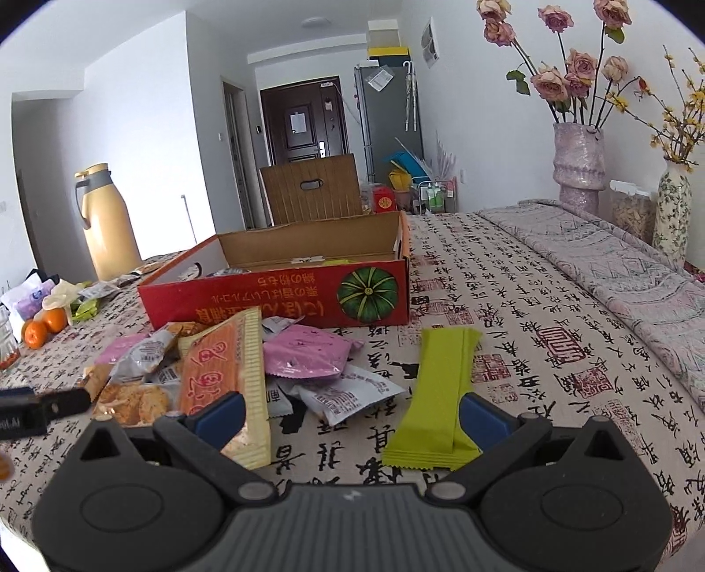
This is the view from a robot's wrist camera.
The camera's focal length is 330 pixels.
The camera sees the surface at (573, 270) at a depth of 36.1 centimetres.
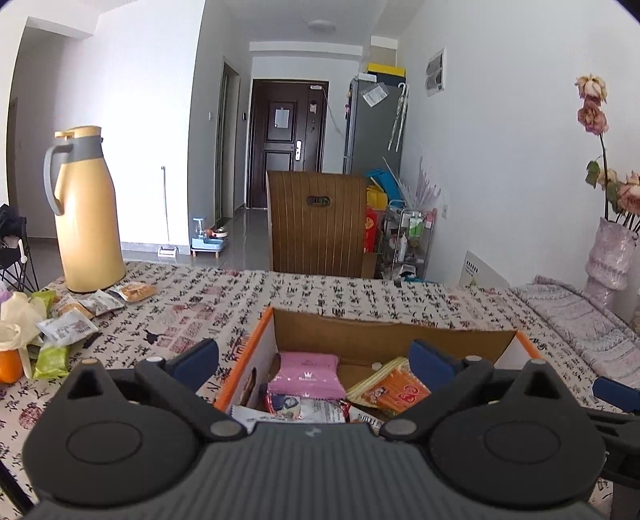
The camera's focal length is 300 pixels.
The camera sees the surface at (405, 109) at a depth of 252.7 centimetres.
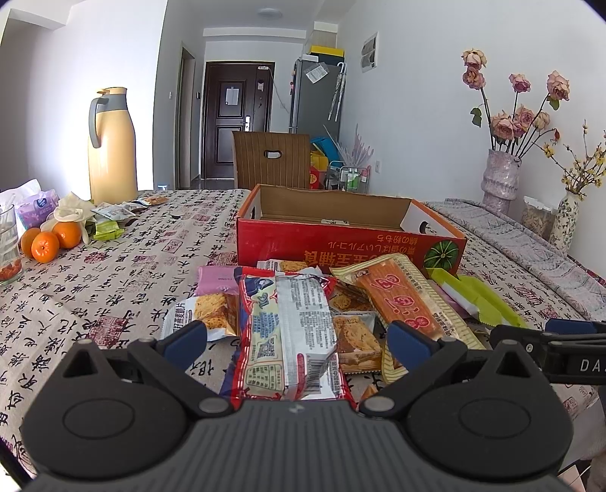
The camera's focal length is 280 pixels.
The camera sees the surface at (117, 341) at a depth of 21.7 centimetres.
